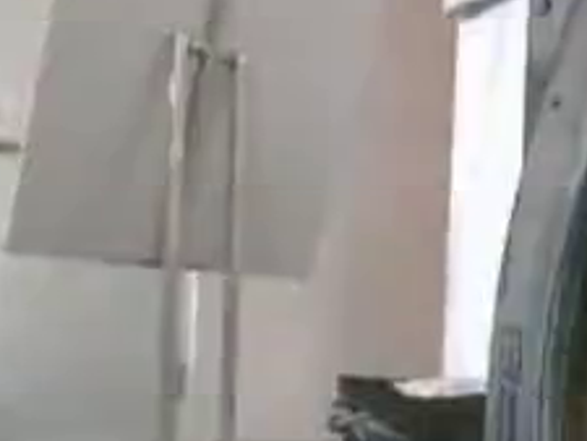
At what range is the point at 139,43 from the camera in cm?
140.2

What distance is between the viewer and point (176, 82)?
142.5 cm

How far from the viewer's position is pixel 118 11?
4.511 ft

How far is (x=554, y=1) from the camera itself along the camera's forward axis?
0.45 meters

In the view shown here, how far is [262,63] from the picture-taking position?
5.006 ft

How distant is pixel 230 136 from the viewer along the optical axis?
152.0 centimetres

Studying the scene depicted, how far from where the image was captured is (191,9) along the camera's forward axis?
143.6 cm

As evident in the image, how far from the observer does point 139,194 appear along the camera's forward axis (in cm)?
144.6
